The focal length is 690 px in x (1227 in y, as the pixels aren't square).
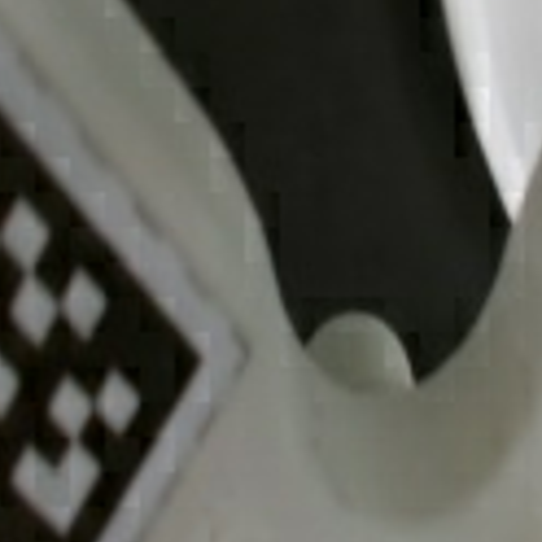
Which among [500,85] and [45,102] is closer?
[45,102]

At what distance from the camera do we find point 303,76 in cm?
17.6

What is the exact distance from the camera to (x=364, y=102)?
0.581ft

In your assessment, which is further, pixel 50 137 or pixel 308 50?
pixel 308 50

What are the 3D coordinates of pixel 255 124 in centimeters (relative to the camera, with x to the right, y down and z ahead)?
(-0.4, -2.1, 18.0)

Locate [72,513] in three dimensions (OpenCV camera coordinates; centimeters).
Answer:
(-1.7, 1.2, 6.4)

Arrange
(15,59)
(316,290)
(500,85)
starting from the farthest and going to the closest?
1. (316,290)
2. (500,85)
3. (15,59)

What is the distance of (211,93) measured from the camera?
0.178m

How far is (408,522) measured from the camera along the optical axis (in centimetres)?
6.7

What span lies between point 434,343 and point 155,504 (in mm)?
141

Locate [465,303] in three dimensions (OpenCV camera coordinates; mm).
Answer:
(55, 5, 190)

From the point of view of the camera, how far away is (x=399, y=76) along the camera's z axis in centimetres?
17.5

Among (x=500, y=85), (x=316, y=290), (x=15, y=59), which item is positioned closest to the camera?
(x=15, y=59)

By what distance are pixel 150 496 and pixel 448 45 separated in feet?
0.427

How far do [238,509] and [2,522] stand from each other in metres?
0.020

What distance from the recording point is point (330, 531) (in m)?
0.066

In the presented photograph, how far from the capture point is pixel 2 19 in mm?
52

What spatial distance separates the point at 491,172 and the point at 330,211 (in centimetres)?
4.4

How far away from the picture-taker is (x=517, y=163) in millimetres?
165

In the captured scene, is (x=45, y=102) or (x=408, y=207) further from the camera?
(x=408, y=207)

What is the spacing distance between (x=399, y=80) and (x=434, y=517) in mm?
118

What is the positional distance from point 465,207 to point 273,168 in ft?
0.172

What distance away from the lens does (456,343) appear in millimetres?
193
